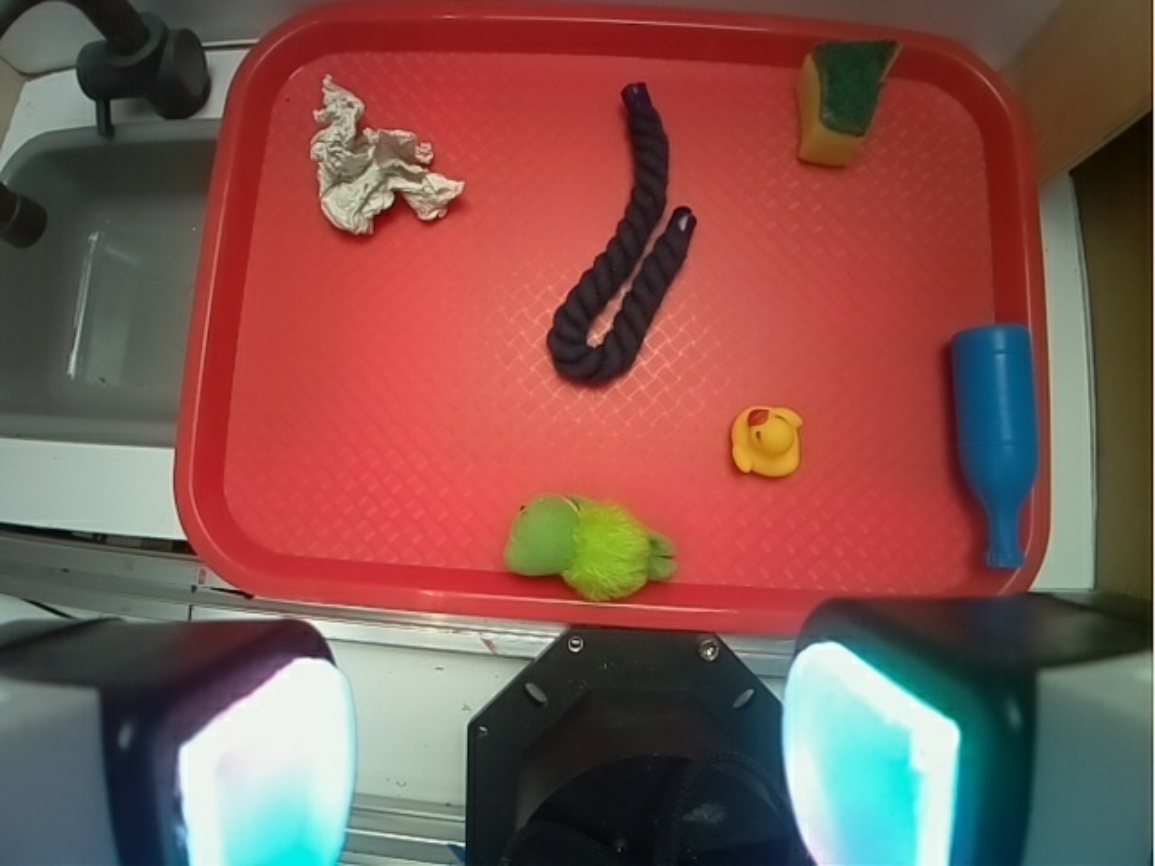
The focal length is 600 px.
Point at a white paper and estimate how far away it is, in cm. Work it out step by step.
Position in the image: (372, 163)
Edges: (332, 223), (396, 131)
Apparent span = sqrt((396 - 332)**2 + (223 - 131)**2) = 112 px
Real span ~ 5.4 cm
Depth = focal length * real span / apparent span = 600 * 5.4 / 112 = 28.9 cm
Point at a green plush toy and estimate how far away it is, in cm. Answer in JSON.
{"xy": [589, 543], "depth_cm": 25.4}
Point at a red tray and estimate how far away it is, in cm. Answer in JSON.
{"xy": [271, 561], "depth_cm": 28.1}
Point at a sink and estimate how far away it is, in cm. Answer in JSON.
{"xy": [91, 327], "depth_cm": 31.0}
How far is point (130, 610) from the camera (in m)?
0.294
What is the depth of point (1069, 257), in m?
0.291
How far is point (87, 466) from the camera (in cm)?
30.2
